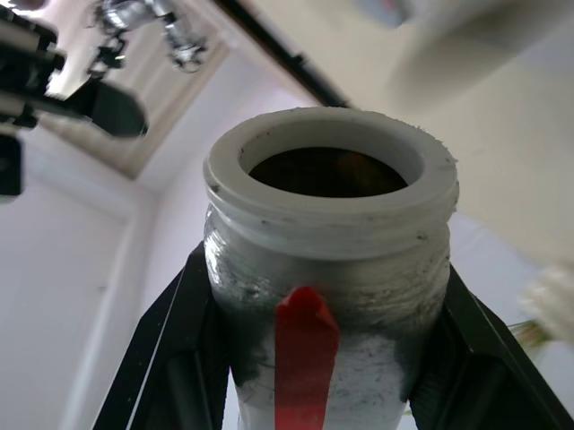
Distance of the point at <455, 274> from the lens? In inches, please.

2.8in.

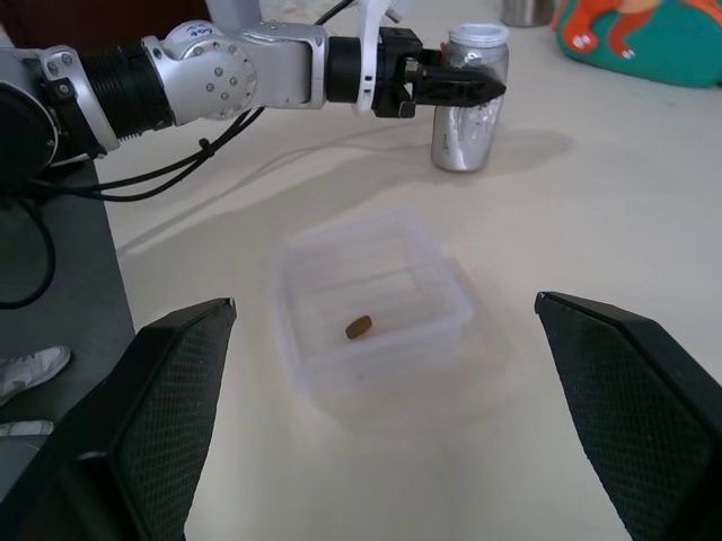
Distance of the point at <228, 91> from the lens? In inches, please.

11.8in.

